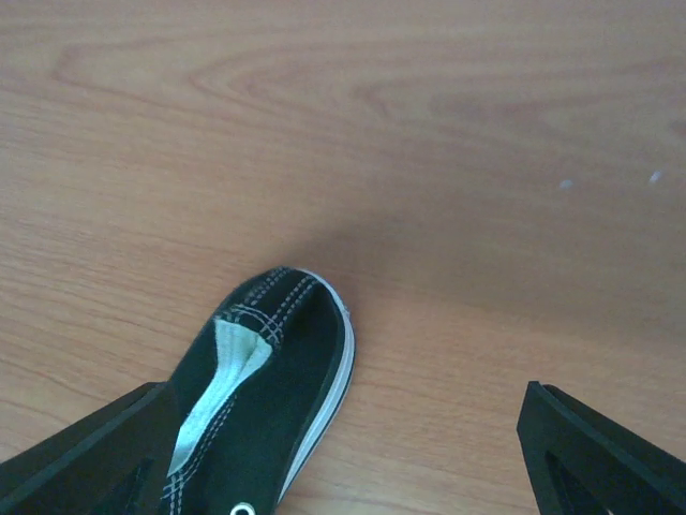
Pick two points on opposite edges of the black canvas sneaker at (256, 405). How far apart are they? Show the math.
Actual span ≈ 6.3 cm
Edge pixels: (183, 359), (316, 443)
Span in pixels = √((316 - 183)² + (443 - 359)²) = 157 px
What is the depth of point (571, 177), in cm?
18.6
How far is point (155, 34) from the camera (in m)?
0.24
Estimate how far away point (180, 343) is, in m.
0.20
